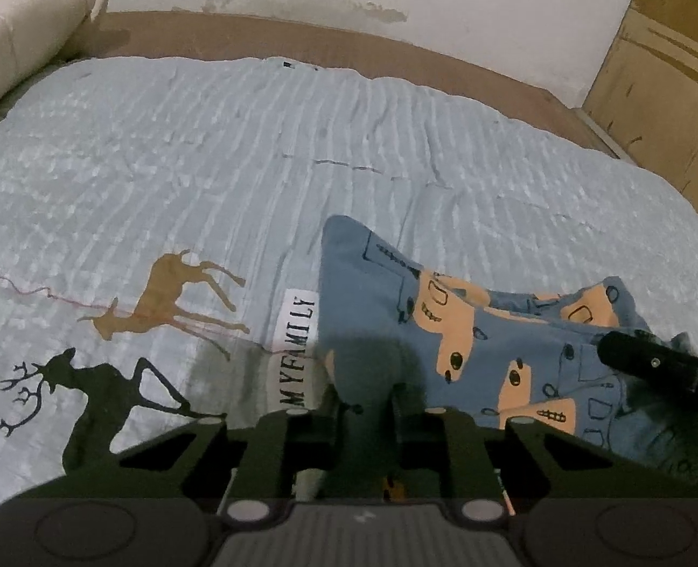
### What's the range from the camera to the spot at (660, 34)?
75.9 cm or so.

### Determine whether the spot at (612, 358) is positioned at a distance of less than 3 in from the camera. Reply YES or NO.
NO

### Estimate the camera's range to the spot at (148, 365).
Somewhere near 16.4 cm.

